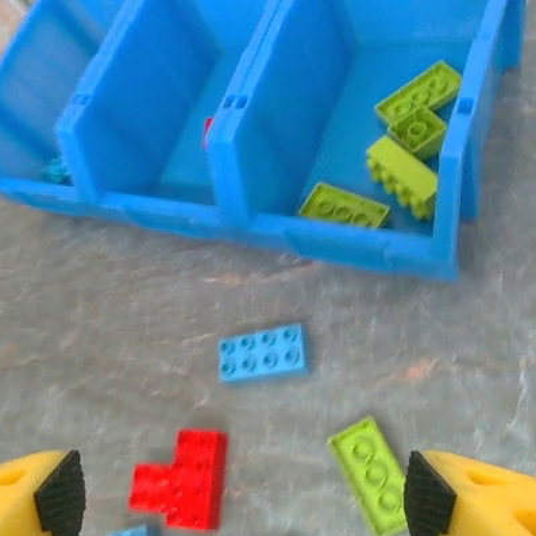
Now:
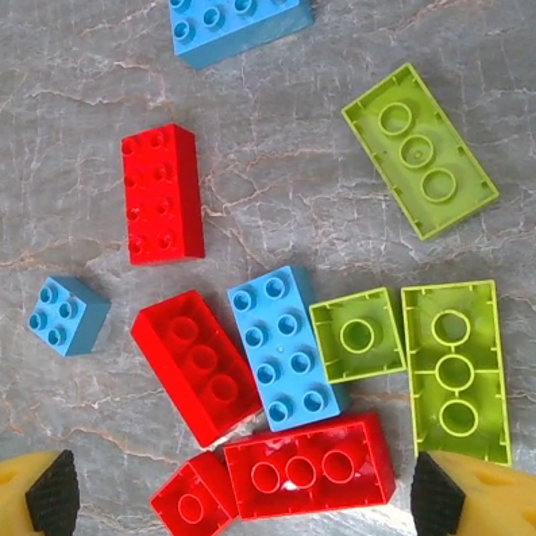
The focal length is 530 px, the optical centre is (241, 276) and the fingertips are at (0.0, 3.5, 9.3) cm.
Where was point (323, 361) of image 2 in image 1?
out of view
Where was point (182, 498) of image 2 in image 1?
out of view
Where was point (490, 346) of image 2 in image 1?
out of view
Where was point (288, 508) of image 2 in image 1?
out of view
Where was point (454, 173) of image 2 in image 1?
[399, 493]
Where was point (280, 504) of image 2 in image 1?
out of view
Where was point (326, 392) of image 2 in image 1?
out of view
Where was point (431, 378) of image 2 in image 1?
out of view
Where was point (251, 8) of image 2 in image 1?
[274, 363]
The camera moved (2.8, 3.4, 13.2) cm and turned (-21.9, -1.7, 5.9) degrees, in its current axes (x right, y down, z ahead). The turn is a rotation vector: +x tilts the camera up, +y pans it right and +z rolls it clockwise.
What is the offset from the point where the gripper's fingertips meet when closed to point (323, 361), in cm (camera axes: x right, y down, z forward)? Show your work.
Match in image 1: out of view, so can't triangulate
Estimated depth ≈ 20.6 cm
Right of the camera = (x - centre x) * depth / focal length = (323 - 241) * 20.6 / 530 = 3.2 cm
Down from the camera = (y - centre y) * depth / focal length = (361 - 276) * 20.6 / 530 = 3.3 cm
Offset = (right, down, depth) - fingertips = (3.2, 3.3, 20.6) - (0.0, 3.5, 9.3) = (3.2, -0.2, 11.3) cm
If I closed now, would that point be between the fingertips? no
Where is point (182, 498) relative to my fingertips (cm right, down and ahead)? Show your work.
Match in image 1: out of view, so can't triangulate
Estimated depth ≈ 23.5 cm
Right of the camera = (x - centre x) * depth / focal length = (182 - 241) * 23.5 / 530 = -2.6 cm
Down from the camera = (y - centre y) * depth / focal length = (498 - 276) * 23.5 / 530 = 9.8 cm
Offset = (right, down, depth) - fingertips = (-2.6, 9.8, 23.5) - (0.0, 3.5, 9.3) = (-2.6, 6.3, 14.2) cm
If I closed now, would that point be between the fingertips? no
